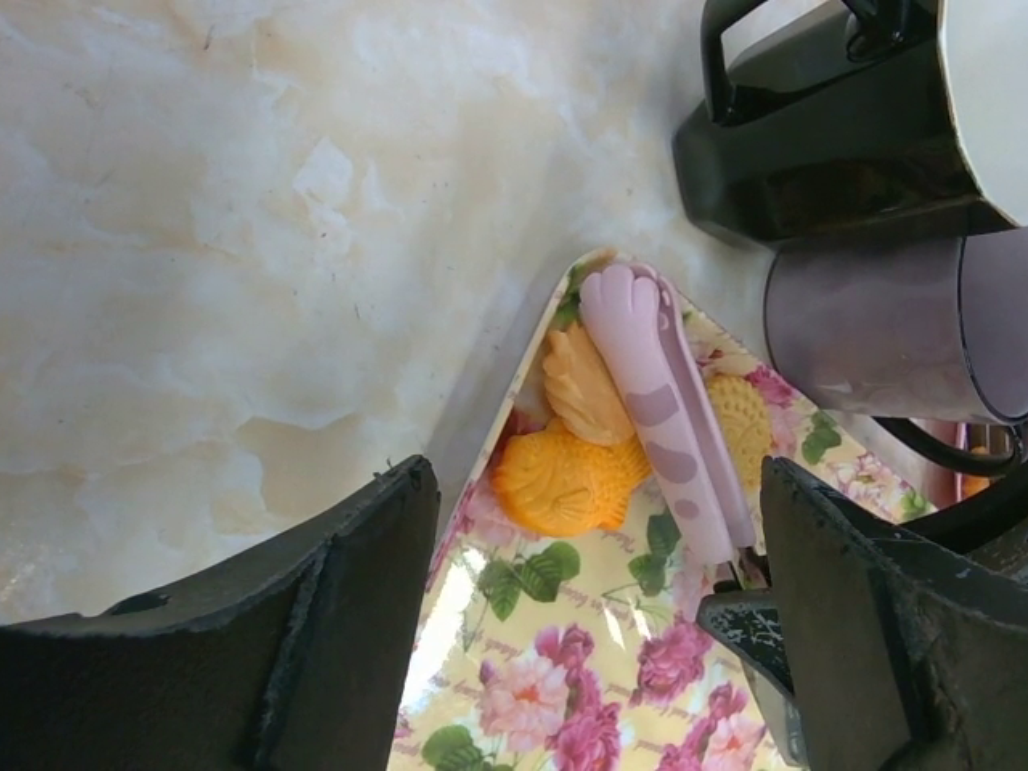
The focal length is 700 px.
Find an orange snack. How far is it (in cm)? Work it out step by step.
Location: (564, 481)
Endpoints: (557, 535), (578, 439)
Size in pixels = sqrt((578 - 557)^2 + (535 - 439)^2) = 98 px
Actual size: about 2.9 cm
Distance = focal length * actual size / size in pixels = 700 * 2.9 / 98 = 20.7 cm
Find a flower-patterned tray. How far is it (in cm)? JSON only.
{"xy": [569, 675], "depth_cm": 23.1}
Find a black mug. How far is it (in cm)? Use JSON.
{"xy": [885, 119], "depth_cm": 18.7}
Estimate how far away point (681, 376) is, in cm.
21.3
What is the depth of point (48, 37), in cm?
15.2
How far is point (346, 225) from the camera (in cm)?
19.1
